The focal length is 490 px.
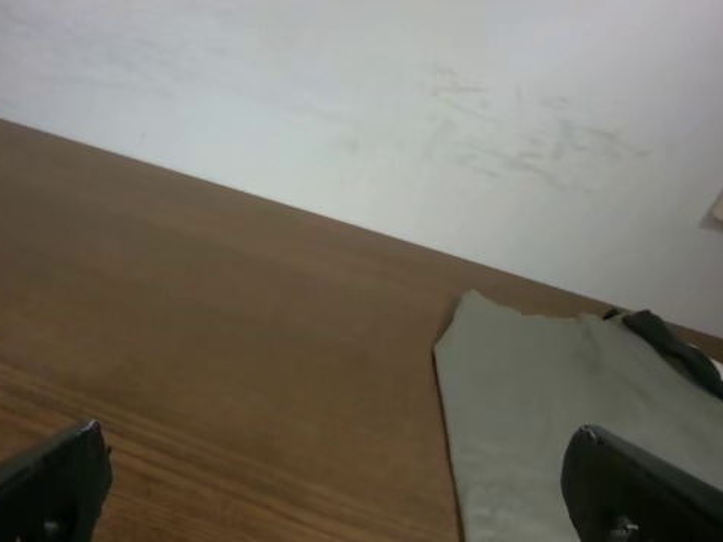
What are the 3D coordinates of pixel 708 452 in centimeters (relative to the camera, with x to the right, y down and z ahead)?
(27.7, 14.5, 40.2)

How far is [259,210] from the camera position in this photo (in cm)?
60.2

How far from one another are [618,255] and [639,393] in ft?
0.724

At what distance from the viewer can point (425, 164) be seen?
23.54 inches

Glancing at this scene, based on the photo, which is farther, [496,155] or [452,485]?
[496,155]

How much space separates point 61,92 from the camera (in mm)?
603

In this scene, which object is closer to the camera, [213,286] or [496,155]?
[213,286]

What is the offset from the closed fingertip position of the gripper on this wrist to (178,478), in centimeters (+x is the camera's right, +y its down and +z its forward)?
(-9.7, 8.1, 17.2)

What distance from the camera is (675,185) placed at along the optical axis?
1.904 ft

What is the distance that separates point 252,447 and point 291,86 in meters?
0.428

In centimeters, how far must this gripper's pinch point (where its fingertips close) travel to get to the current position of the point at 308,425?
24.5

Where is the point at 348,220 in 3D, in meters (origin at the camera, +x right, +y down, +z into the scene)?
(-0.017, -0.066, 0.639)

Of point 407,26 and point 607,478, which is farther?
point 407,26

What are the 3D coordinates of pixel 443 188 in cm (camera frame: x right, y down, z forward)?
(10.0, -10.1, 60.9)

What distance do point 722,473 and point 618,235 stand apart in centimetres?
30.4

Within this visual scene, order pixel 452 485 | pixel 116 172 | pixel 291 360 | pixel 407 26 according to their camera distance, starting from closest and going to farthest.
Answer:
pixel 452 485 < pixel 291 360 < pixel 407 26 < pixel 116 172

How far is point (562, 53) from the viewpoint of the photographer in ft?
1.747

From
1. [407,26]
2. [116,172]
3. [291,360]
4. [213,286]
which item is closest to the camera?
[291,360]

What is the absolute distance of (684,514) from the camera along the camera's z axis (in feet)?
0.218

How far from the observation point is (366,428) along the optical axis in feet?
1.116

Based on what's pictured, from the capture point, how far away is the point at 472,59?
54.3cm

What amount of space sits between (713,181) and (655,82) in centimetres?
13.8

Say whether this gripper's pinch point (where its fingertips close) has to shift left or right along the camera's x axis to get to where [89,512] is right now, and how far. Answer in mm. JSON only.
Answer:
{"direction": "left", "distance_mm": 44}

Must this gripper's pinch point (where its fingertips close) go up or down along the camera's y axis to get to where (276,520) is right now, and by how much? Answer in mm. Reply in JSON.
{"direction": "down", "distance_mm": 101}

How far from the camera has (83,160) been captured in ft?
1.928

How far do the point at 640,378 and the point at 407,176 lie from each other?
33.0 centimetres

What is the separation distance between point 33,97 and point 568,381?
28.15 inches
